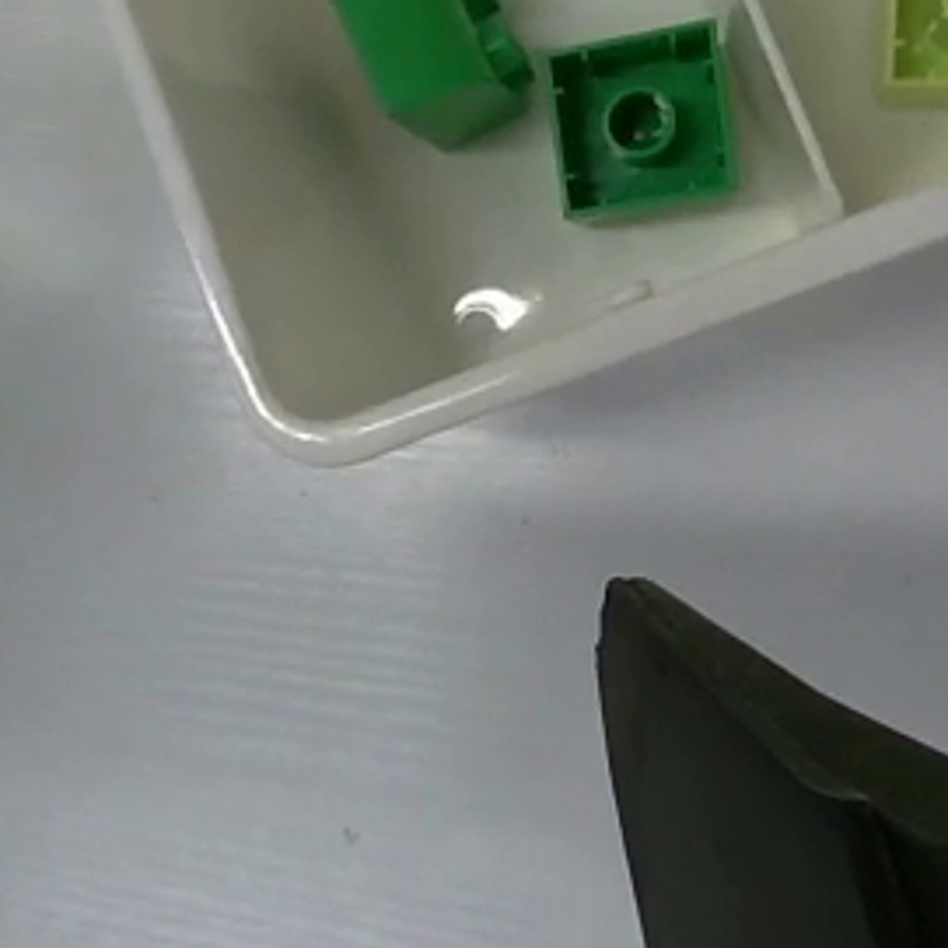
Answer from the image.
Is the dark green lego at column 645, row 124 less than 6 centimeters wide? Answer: Yep
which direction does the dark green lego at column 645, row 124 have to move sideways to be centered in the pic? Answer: Left
